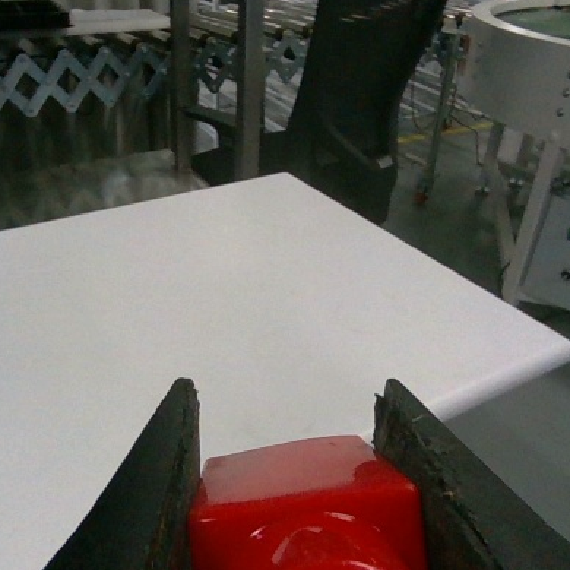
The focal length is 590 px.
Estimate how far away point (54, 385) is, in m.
0.501
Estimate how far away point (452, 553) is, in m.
0.071
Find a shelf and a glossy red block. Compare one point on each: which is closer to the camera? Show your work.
Shelf: pixel (252, 44), depth ≈ 105.4 cm
Glossy red block: pixel (304, 512), depth ≈ 7.4 cm
Depths: 7.4 < 105.4
Answer: glossy red block
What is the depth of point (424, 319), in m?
0.606
